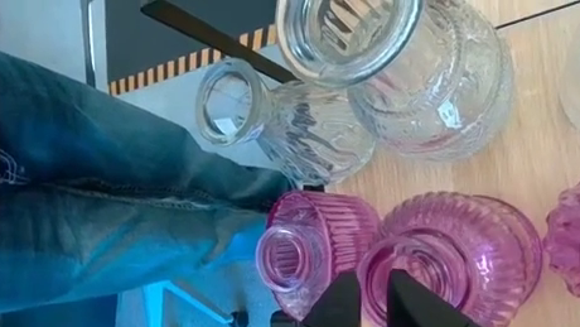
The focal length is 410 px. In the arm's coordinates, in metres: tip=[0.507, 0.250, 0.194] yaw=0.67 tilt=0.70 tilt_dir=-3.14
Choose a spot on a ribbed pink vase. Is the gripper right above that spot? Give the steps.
Ribbed pink vase: at (315, 240)
Going straight down, the gripper lands at: (488, 268)
Gap right in the picture ≈ -0.062 m
Gap up in the picture ≈ 0.015 m
Picture right, in the arm's axes = (cos(yaw), sin(yaw)) = (cos(0.67), sin(0.67)) = (0.784, 0.621)
Picture up, in the arm's axes = (-sin(yaw), cos(yaw)) = (-0.621, 0.784)
Move = gap right · picture right + gap up · picture up = -0.062 · (0.784, 0.621) + 0.015 · (-0.621, 0.784) = (-0.058, -0.027) m
Target = tip + move = (0.507, 0.250) + (-0.058, -0.027) = (0.449, 0.223) m
Distance to move = √((-0.058)² + (-0.027)²) = 0.064 m
Lined up (within 0.02 m)? 0.064 ≥ 0.02, so no
